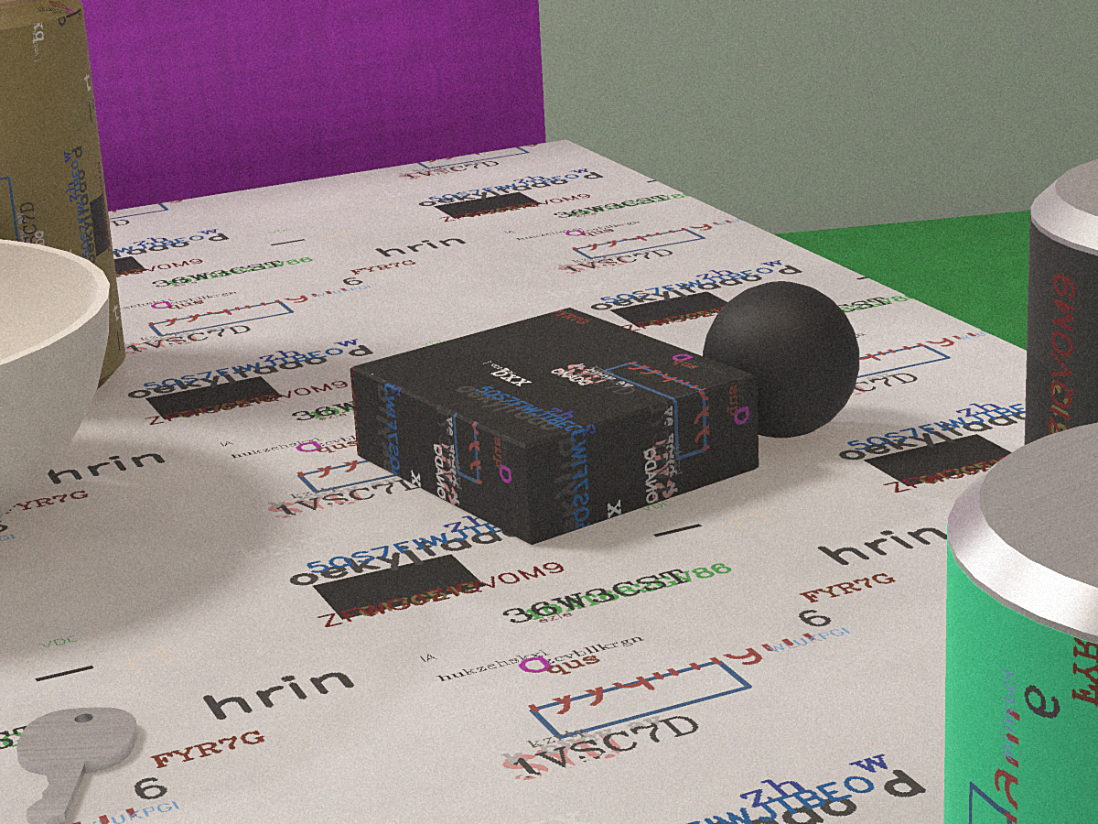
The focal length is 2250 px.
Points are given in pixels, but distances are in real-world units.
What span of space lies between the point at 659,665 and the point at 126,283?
0.358m

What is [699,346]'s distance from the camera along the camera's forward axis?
0.697 metres

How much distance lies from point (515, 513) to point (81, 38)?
0.208 meters

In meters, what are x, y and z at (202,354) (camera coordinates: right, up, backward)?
(-0.110, 0.018, -0.714)

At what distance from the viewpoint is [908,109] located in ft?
13.319

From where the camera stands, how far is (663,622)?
0.516 meters

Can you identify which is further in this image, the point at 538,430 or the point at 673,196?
the point at 673,196

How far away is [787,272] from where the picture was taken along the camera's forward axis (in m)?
0.765

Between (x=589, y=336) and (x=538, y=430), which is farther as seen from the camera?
(x=589, y=336)

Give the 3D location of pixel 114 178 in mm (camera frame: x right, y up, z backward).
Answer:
(-180, 97, -935)

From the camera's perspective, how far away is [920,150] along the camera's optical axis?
4090 mm

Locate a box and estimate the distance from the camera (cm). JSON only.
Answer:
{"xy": [555, 421], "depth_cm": 56.5}

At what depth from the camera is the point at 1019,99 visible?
160.87 inches

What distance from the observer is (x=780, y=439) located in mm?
619

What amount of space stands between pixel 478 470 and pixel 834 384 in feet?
0.331

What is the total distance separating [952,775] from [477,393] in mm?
303

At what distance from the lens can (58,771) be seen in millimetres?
460

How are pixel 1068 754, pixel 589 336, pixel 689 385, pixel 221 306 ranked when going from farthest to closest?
pixel 221 306 > pixel 589 336 > pixel 689 385 > pixel 1068 754
